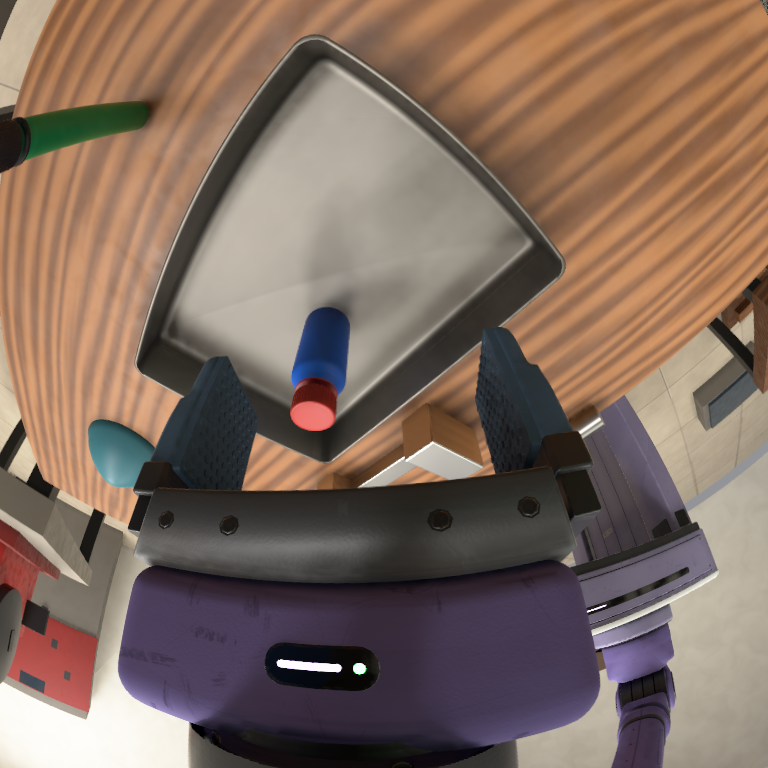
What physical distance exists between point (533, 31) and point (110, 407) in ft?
1.60

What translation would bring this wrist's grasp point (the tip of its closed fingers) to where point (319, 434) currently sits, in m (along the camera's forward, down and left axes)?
(0.167, 0.047, 0.047)

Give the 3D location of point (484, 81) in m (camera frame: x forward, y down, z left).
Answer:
(0.128, -0.166, -0.055)

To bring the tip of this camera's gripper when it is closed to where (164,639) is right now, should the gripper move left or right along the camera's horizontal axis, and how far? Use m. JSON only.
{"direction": "left", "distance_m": 0.031}

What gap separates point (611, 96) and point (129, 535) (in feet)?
14.12

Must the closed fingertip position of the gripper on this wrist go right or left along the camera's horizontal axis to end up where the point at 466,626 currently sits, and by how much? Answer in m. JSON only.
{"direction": "right", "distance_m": 0.024}

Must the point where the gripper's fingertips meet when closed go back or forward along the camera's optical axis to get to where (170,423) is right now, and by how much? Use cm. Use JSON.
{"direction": "back", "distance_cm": 3.6}

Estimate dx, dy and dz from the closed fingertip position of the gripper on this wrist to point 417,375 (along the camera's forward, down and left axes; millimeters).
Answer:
(105, -4, -34)

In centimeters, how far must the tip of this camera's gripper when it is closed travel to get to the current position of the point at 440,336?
12.1

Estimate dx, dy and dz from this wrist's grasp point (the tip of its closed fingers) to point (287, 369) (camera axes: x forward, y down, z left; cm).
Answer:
(13.3, -1.0, 6.7)

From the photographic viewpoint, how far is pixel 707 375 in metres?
1.30

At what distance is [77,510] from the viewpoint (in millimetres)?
2376

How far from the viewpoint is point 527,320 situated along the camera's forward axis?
0.790 feet

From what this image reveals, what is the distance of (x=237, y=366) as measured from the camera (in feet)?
0.85

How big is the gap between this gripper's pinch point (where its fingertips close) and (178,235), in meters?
0.12

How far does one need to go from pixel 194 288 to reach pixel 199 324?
31 millimetres

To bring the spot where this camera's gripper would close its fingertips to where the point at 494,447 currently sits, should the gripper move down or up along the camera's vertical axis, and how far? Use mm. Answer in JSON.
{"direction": "down", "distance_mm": 24}

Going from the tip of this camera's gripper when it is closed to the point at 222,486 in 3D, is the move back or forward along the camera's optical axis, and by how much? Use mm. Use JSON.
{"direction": "back", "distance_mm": 26}

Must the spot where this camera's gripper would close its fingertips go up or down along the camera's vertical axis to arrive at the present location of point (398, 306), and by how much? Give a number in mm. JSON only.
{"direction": "up", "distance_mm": 51}

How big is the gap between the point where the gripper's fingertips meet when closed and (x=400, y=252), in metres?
0.11
